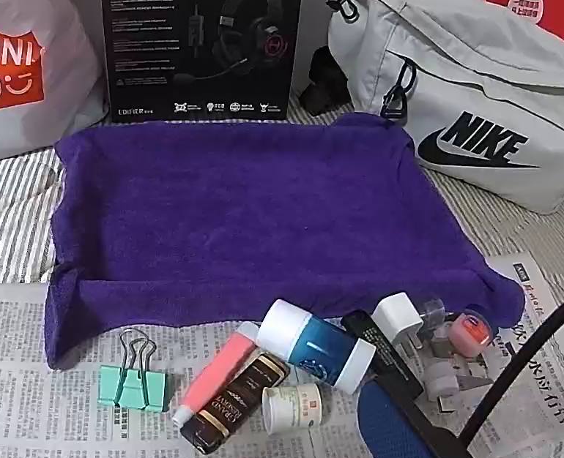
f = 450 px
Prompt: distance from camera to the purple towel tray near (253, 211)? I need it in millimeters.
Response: 401 mm

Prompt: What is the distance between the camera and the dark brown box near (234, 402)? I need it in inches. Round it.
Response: 10 in

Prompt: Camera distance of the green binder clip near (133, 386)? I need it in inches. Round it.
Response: 10 in

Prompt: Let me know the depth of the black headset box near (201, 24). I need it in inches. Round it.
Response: 17 in

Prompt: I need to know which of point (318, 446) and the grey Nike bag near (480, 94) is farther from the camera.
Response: The grey Nike bag near (480, 94)

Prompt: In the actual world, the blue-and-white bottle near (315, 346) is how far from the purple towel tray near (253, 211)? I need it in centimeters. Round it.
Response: 16 cm

